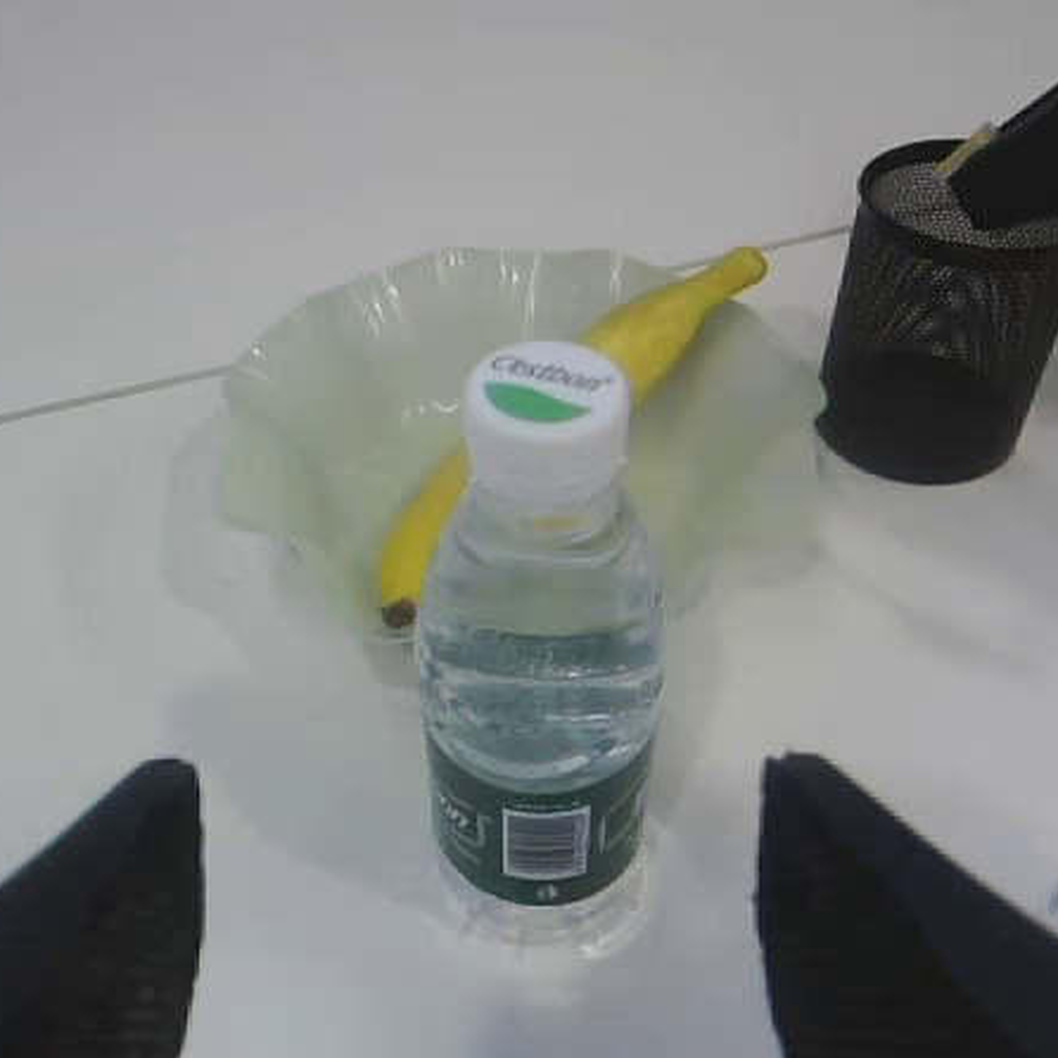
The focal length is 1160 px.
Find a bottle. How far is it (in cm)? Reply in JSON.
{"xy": [539, 622], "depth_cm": 24.5}
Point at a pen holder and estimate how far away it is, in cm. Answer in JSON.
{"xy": [950, 307], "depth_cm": 40.7}
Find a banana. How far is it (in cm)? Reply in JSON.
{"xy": [644, 333], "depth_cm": 44.1}
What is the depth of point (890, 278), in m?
0.413
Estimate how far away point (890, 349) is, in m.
0.429
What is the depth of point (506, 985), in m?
0.319
